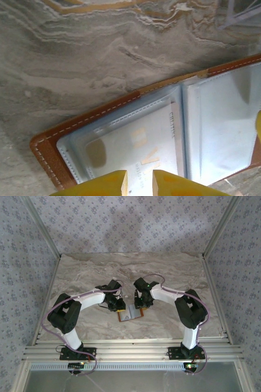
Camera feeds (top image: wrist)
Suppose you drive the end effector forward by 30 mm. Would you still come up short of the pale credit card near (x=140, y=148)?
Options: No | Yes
No
